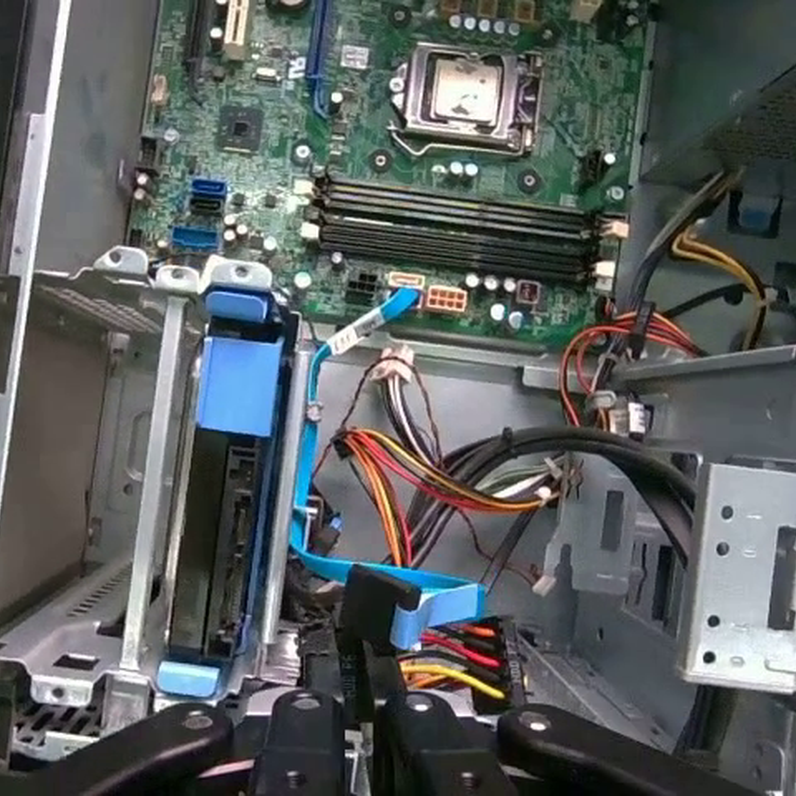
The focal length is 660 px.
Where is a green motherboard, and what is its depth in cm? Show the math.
Pixel: (365, 148)
Edge pixels: (145, 132), (629, 177)
Size in pixels = √((629 - 145)² + (177 - 132)²) = 486 px
Real size ≈ 25.0 cm
Distance = focal length · real size / size in pixels = 660 · 25.0 / 486 = 34.0 cm
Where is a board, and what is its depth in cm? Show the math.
Pixel: (594, 73)
Edge pixels: (161, 161), (629, 161)
Size in pixels = 629 - 161 = 468 px
Real size ≈ 24.0 cm
Distance = focal length · real size / size in pixels = 660 · 24.0 / 468 = 33.8 cm
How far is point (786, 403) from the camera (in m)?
0.20
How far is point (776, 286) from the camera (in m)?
0.34
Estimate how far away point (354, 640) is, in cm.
15.7
